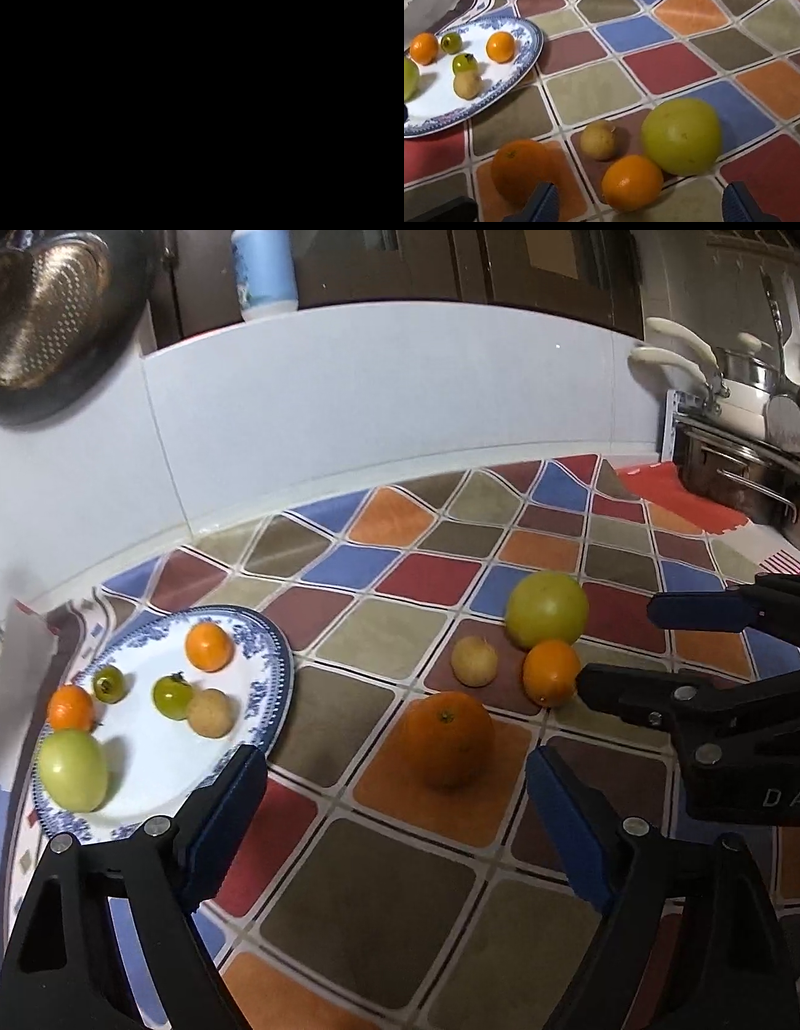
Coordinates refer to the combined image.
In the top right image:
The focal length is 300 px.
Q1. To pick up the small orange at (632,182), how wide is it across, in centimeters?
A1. 3.2

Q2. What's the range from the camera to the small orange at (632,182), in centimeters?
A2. 15.9

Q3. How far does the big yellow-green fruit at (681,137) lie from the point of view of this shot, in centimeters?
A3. 16.6

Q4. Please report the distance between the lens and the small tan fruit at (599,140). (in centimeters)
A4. 19.1

